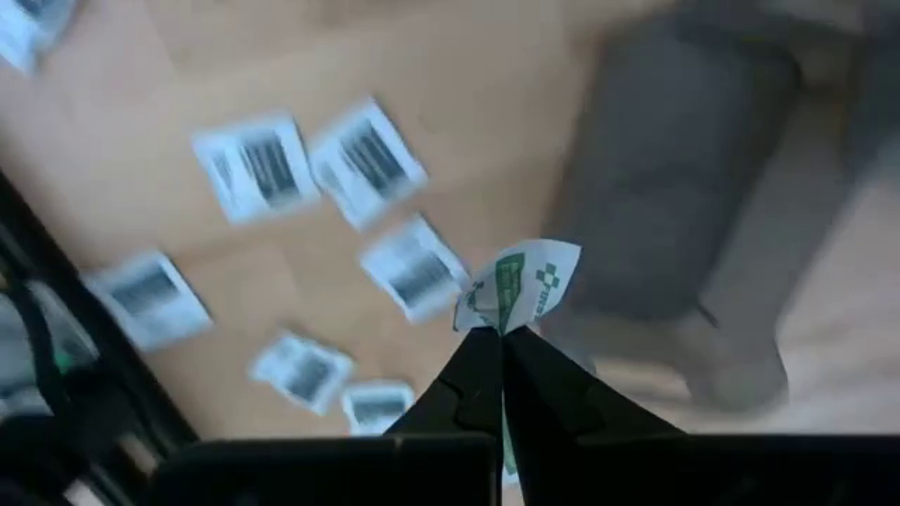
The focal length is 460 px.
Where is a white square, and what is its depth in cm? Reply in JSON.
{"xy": [251, 155], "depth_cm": 24.7}
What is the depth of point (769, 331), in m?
0.323
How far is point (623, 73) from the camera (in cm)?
24.5
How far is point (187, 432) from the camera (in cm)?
31.4
